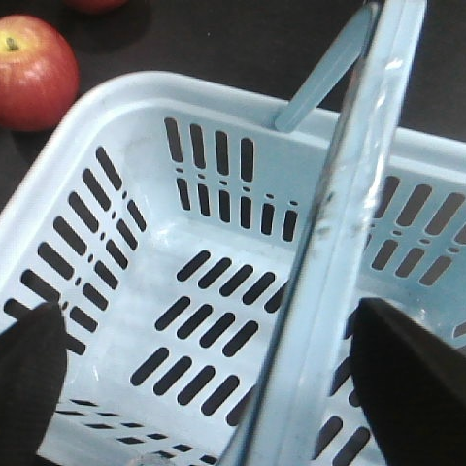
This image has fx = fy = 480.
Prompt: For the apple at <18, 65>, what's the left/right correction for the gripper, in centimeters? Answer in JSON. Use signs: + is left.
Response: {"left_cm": 15.2}

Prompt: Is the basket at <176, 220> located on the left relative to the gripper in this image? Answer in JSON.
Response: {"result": true}

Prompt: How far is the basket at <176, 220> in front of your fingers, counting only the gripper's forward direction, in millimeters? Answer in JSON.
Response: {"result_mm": 261}

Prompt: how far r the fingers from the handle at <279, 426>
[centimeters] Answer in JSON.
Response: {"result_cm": 3.0}

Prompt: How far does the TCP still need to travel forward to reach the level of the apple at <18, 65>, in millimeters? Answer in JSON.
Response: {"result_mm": 317}

